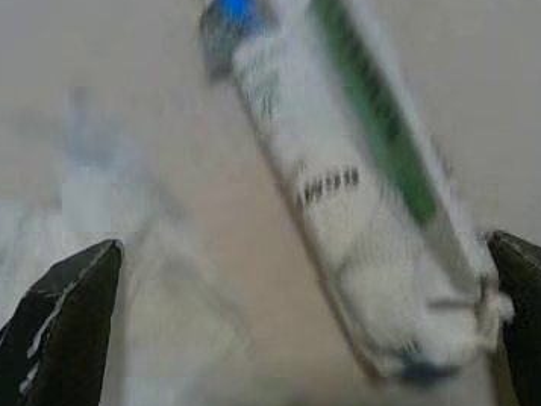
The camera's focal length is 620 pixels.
> Determine the distance from the tube at (340, 137) to the spot at pixel (346, 161). Report lengths in centimetres.
About 0.6 centimetres.
> Camera-to-tube at (340, 137) range (centimetres)?
About 11.4 centimetres.
> So how far away from us is the spot at pixel (296, 100) in this picture (centimetres)?
About 12.0 centimetres.
> the depth at the spot at pixel (181, 224) (centimetres)?
About 12.5 centimetres.
> I'd like the distance from the camera to the spot at pixel (346, 161). Report lengths in centimetres.
About 11.1 centimetres.
> Find the distance between the spot at pixel (181, 224) and the spot at pixel (350, 384). Report lengths in centimetres.
About 4.4 centimetres.
